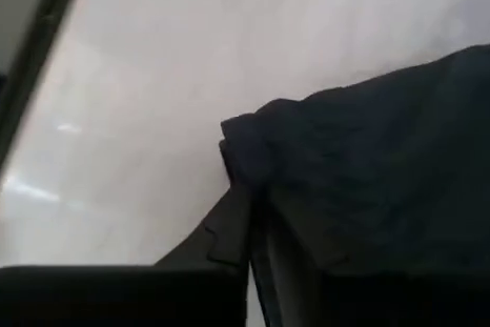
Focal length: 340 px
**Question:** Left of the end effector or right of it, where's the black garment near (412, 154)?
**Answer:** Right for the black garment near (412, 154).

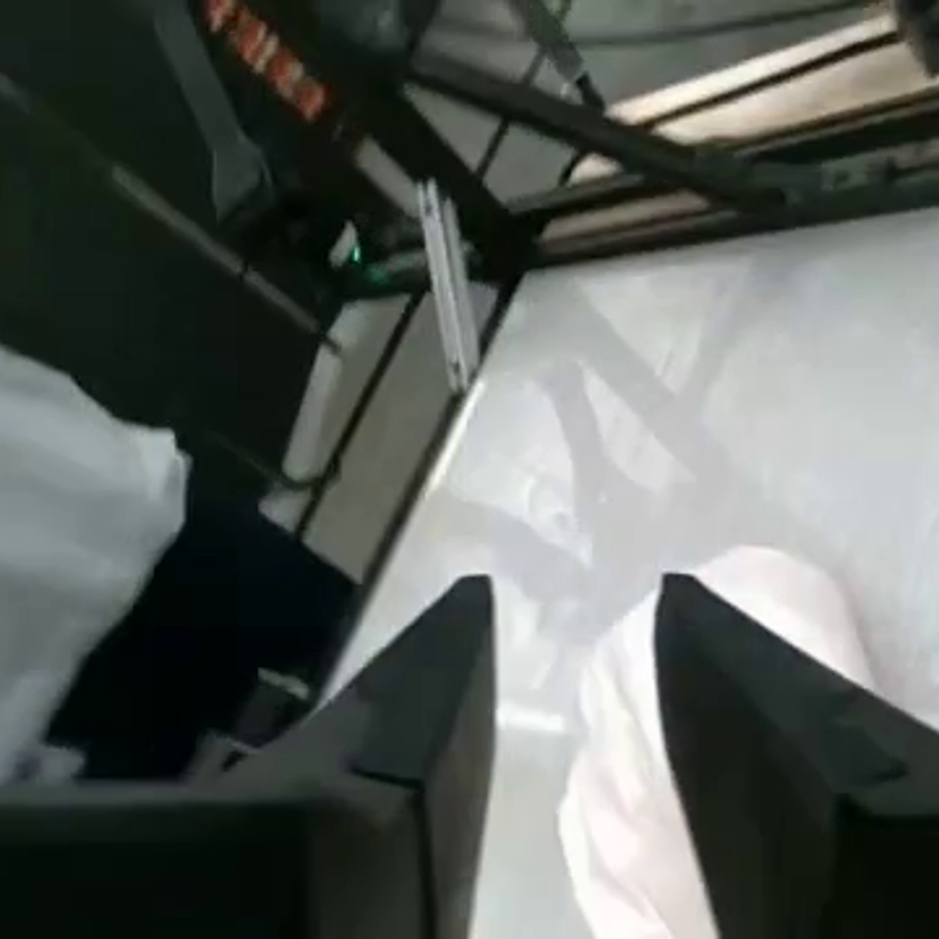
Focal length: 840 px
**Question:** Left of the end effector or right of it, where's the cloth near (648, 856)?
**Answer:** Right for the cloth near (648, 856).

